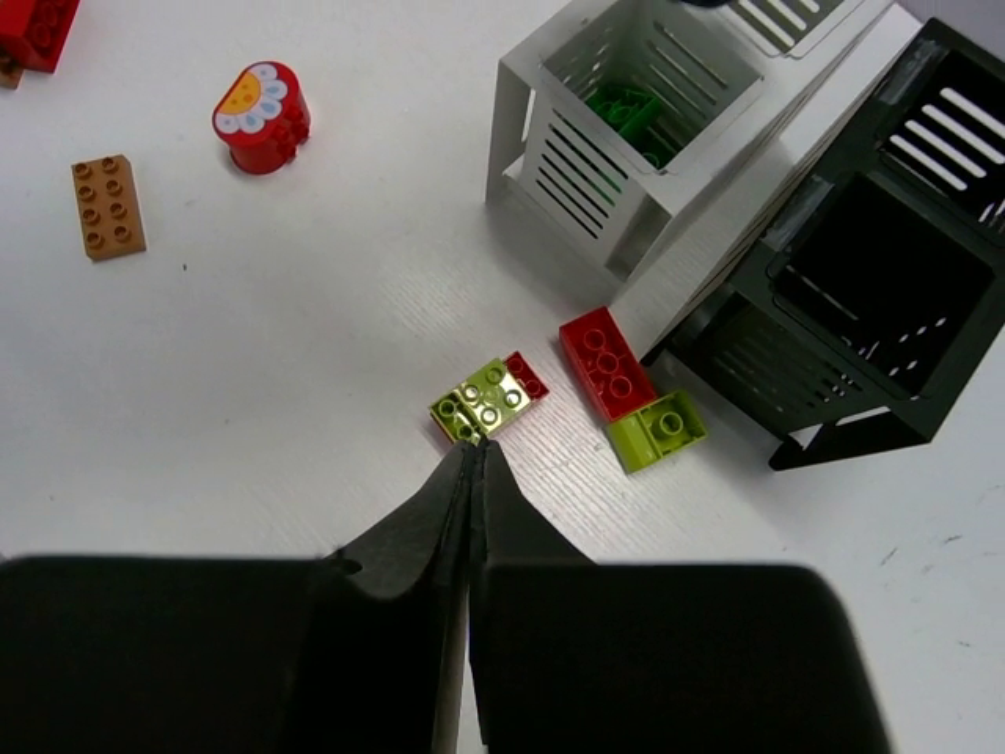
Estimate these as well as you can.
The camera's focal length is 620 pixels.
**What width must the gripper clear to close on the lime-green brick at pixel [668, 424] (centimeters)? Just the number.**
3.1

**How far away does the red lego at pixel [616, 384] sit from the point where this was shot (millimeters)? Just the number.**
366

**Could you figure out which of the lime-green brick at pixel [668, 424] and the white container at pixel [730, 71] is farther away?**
lime-green brick

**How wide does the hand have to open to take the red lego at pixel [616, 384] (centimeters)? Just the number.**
3.6

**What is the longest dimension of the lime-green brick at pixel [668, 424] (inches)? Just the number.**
2.0

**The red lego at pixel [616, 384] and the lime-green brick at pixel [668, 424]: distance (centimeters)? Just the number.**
3.9

